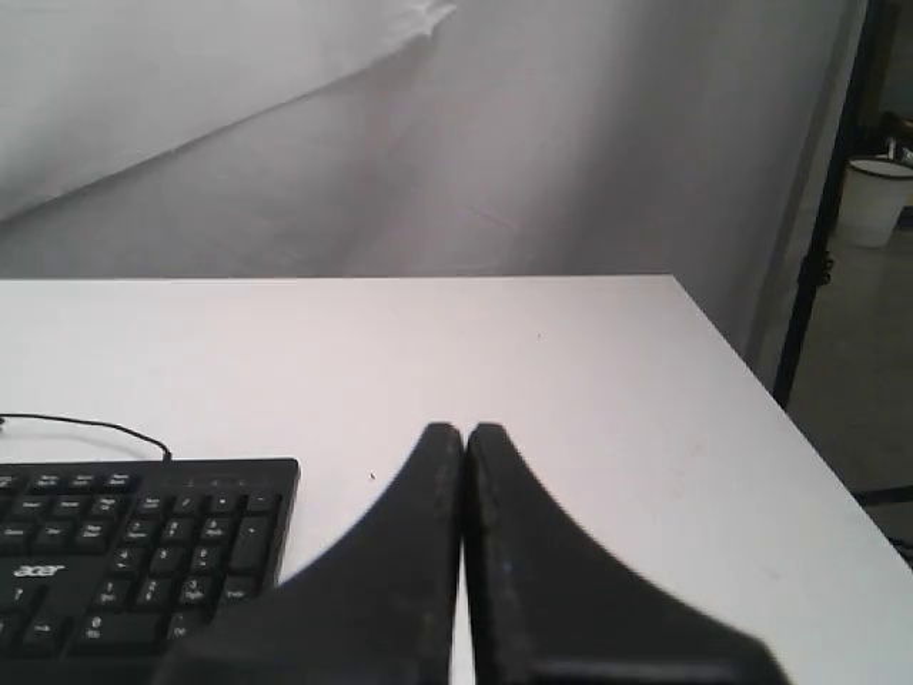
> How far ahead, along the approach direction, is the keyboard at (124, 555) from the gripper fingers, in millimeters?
190 millimeters
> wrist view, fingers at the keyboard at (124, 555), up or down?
down
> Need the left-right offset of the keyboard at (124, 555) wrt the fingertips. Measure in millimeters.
left 164 millimeters
